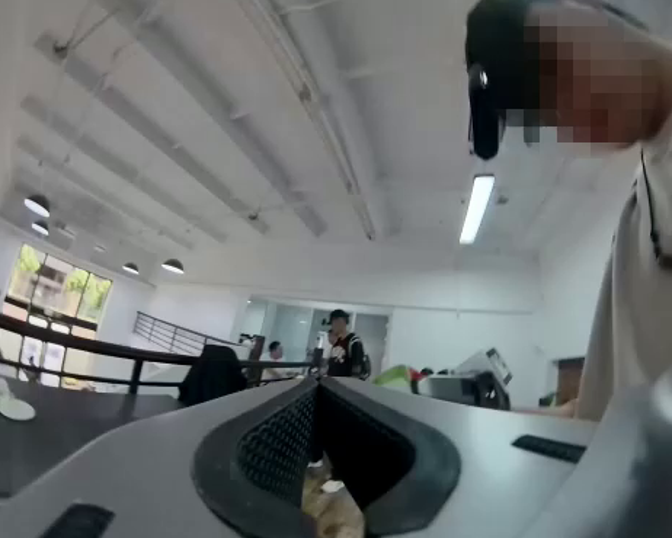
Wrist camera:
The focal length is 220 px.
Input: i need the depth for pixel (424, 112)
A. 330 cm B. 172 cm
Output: B. 172 cm
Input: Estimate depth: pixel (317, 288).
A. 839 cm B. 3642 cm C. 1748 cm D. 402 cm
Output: D. 402 cm
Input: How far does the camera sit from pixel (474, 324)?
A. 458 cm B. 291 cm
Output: B. 291 cm
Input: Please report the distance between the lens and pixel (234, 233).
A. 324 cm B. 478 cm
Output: B. 478 cm
